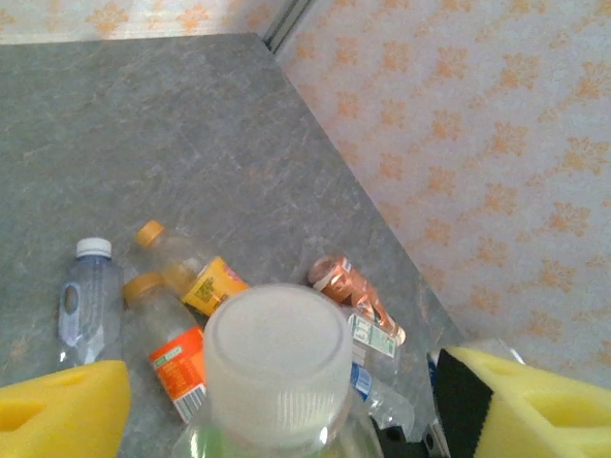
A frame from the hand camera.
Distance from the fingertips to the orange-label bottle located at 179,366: 0.311 m.
